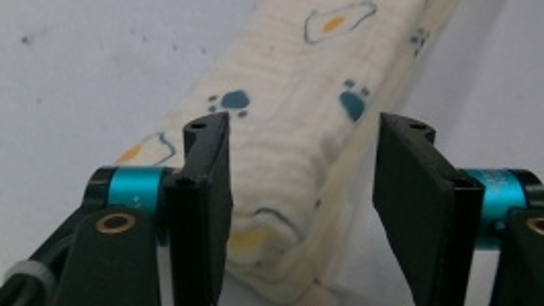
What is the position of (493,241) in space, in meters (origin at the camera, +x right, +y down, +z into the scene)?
(0.038, 0.015, 0.079)

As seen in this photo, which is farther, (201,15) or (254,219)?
(201,15)

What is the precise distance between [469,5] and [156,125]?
166 millimetres

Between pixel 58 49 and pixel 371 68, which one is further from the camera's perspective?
pixel 58 49

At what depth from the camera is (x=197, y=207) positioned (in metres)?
0.073

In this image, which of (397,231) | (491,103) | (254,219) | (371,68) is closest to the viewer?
(397,231)

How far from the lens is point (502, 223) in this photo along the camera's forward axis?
78 mm

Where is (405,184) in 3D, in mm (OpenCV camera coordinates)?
(26, 6, 88)

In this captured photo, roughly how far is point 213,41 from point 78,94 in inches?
2.59

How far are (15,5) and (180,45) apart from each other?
0.327ft

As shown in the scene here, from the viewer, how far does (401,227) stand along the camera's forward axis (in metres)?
0.090

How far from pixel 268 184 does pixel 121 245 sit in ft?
0.197

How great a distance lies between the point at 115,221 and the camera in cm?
7.0

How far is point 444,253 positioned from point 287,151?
6.3 centimetres

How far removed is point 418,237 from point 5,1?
0.245 m

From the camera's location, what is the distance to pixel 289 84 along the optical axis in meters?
0.163

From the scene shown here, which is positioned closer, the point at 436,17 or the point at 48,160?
the point at 48,160

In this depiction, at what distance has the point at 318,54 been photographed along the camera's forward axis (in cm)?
17.1

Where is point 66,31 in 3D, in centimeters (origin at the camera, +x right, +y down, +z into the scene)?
(-10.2, -6.1, 21.5)

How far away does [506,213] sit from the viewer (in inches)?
3.05

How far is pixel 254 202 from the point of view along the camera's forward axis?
0.381ft

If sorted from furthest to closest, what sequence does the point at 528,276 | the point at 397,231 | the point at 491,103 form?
the point at 491,103
the point at 397,231
the point at 528,276

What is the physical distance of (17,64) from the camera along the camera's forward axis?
20.3cm
